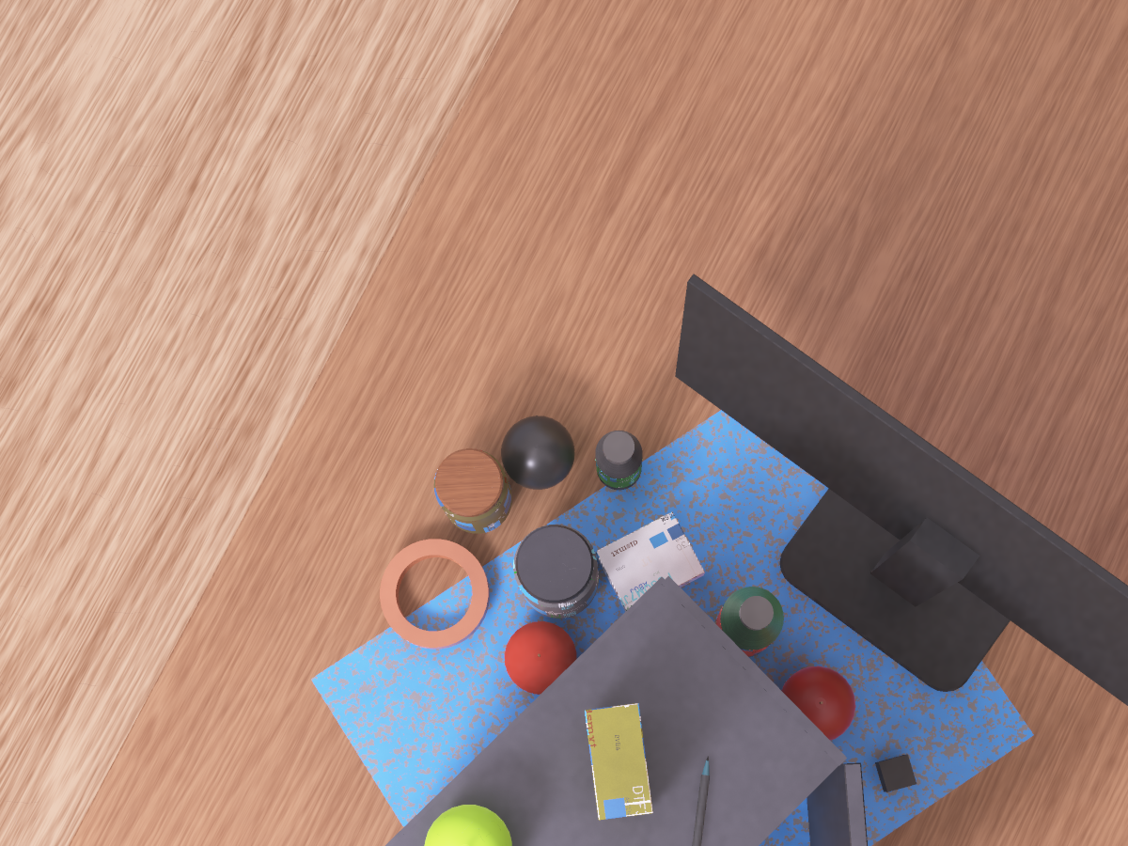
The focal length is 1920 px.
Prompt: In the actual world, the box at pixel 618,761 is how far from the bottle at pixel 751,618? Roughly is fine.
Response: approximately 0.4 metres

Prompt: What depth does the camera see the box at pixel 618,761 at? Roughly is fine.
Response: approximately 1.4 metres

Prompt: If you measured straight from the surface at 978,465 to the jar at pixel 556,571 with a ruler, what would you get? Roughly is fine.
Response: approximately 0.5 metres

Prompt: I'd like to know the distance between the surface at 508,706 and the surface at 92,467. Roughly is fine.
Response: approximately 1.0 metres

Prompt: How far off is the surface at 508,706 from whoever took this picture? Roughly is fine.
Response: approximately 1.9 metres

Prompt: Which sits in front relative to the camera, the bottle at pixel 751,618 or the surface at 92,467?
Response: the bottle at pixel 751,618

